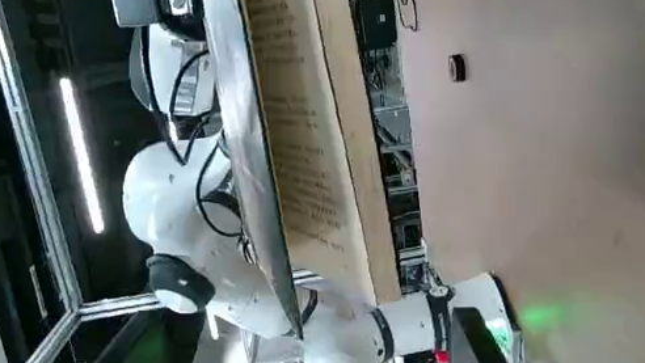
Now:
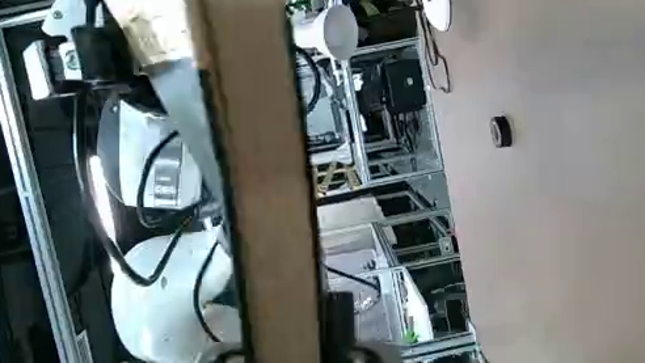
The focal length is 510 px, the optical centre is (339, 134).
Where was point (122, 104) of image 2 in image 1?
[152, 27]
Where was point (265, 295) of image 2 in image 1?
moved
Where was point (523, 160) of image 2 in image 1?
[473, 94]
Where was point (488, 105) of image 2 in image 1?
[447, 44]
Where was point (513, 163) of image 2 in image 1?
[465, 96]
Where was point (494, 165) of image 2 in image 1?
[450, 98]
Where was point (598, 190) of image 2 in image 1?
[526, 118]
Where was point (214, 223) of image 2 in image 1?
[213, 130]
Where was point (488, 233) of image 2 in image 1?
[442, 158]
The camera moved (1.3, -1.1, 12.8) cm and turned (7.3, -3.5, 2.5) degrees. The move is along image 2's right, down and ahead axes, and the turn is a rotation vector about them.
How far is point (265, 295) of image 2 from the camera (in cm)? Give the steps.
Match in image 1: it moved, so can't triangulate
Estimated depth ~ 8.3 cm
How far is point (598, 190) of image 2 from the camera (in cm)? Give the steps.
Match in image 1: (526, 118)
Lens distortion: small
Corrected for the turn = (526, 118) rotated by (-7.3, 3.5, -2.5) degrees = (563, 174)
Shift in x = 563 - 598 = -35 px
Pixels from centre = 563 - 339 = 224 px
Depth = (focal length * move right - pixels from centre * move ahead) / shift = (510 * 1.3 - 224 * 12.8) / (-35) = (663 - 2867.2) / (-35) = -2204.2 / (-35) = 63.0 cm
